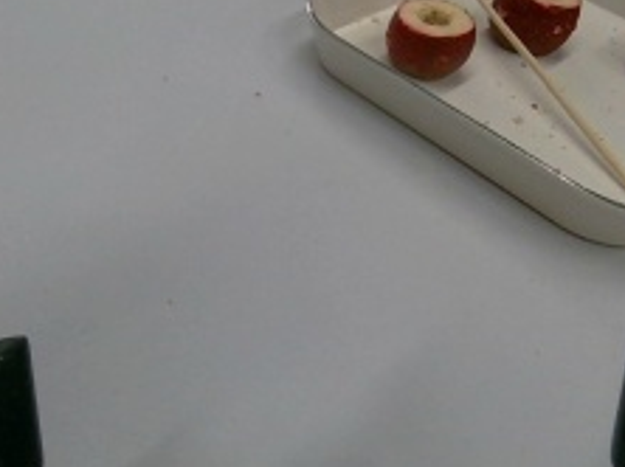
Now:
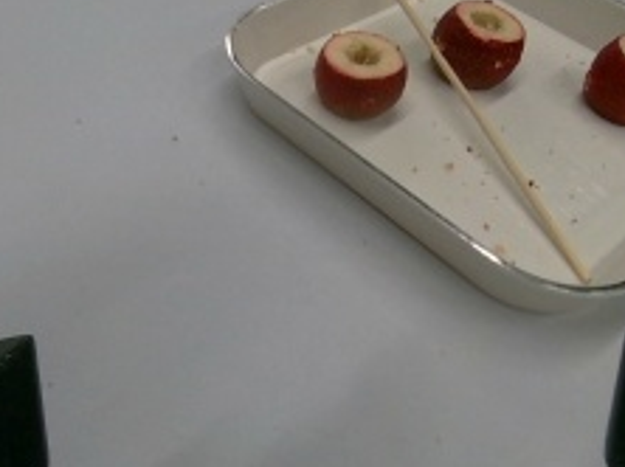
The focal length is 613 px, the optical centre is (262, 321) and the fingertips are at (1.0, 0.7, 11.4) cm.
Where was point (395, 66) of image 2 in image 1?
[466, 26]
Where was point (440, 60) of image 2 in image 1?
[502, 27]
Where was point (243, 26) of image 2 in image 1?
out of view
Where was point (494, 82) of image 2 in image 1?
[551, 49]
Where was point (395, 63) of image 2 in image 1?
[466, 24]
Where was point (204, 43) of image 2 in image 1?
[278, 12]
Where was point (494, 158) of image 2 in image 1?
[559, 113]
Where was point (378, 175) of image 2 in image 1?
[460, 116]
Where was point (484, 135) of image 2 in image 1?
[549, 92]
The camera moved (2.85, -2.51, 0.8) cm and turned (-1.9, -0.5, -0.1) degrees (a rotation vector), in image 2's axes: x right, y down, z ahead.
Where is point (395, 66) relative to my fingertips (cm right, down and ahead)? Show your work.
Match in image 1: (466, 26)
Lens distortion: small
Corrected for the turn = (466, 26) rotated by (1.9, 0.5, 0.1) degrees = (476, 0)
Disparity in x = 476 − 395 = 81 px
Pixels from centre = 476 − 262 = 214 px
Depth = (focal length × move right − pixels from centre × move ahead) / disparity = (613 × 2.85 − 214 × 0.8) / 81 = (1747.05 − 171.2) / 81 = 1575.85 / 81 = 19.5 cm
Right of the camera = (x − centre x) × depth / focal length = (395 − 262) × 19.5 / 613 = 4.2 cm
Down from the camera = (y − centre y) × depth / focal length = (66 − 321) × 19.5 / 613 = -8.1 cm
Offset = (right, down, depth) − fingertips = (4.2, -8.1, 19.5) − (1.0, 0.7, 11.4) = (3.2, -8.8, 8.1) cm
Would the fingertips close on that exact spot? no
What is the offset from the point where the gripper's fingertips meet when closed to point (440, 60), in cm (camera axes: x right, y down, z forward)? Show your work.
Match in image 1: (502, 27)
Lens distortion: small
Corrected for the turn = (502, 27) rotated by (1.9, 0.5, 0.1) degrees = (513, 1)
Disparity in x = 513 − 440 = 73 px
Pixels from centre = 513 − 262 = 251 px
Depth = (focal length × move right − pixels from centre × move ahead) / disparity = (613 × 2.85 − 251 × 0.8) / 73 = (1747.05 − 200.8) / 73 = 1546.25 / 73 = 21.2 cm
Right of the camera = (x − centre x) × depth / focal length = (440 − 262) × 21.2 / 613 = 6.2 cm
Down from the camera = (y − centre y) × depth / focal length = (60 − 321) × 21.2 / 613 = -9.0 cm
Offset = (right, down, depth) − fingertips = (6.2, -9.0, 21.2) − (1.0, 0.7, 11.4) = (5.2, -9.7, 9.8) cm
Would the fingertips close on that exact spot? no
